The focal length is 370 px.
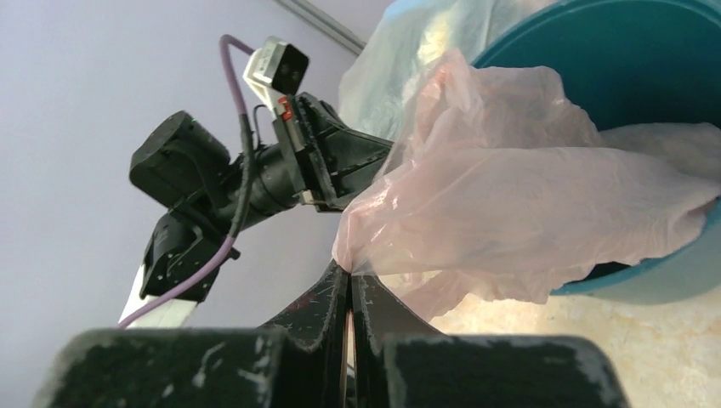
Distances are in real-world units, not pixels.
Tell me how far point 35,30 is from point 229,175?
543mm

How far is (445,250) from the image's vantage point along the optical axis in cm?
14.1

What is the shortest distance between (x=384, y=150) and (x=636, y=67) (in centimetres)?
24.7

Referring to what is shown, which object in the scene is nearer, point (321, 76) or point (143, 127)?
point (143, 127)

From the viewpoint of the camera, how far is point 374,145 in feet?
0.983

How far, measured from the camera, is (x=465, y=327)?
23.43 inches

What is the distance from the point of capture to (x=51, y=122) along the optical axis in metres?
0.605

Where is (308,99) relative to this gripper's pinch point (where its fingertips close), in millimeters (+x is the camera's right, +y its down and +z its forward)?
(-40, -110, 158)

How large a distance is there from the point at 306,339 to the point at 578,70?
1.330 feet

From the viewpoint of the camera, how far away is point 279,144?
0.302 metres

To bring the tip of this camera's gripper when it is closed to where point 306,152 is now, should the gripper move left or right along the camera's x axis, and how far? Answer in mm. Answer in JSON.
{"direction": "left", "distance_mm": 40}

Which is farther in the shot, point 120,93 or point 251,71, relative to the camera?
point 120,93

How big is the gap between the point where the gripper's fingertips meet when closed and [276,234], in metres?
0.753

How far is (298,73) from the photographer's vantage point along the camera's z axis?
33.8cm

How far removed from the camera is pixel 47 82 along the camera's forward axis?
1.958ft

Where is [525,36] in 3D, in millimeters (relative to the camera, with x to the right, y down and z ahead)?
(153, -157, 338)

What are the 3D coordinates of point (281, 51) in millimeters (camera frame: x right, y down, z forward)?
(-68, -133, 314)

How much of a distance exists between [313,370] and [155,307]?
1.157ft

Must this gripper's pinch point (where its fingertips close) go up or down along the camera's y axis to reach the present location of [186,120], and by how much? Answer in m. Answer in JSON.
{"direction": "up", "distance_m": 0.090}

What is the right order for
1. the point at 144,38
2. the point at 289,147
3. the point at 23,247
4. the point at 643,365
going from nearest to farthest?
the point at 289,147, the point at 643,365, the point at 23,247, the point at 144,38

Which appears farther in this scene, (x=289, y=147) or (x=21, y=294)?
(x=21, y=294)

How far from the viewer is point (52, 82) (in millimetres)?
601

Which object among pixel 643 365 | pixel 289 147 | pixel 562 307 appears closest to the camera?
pixel 289 147

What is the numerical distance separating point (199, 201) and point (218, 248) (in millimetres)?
46

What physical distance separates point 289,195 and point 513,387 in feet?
0.994

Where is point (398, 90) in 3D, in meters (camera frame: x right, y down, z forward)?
(0.054, -0.166, 0.527)

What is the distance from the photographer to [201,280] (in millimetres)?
345
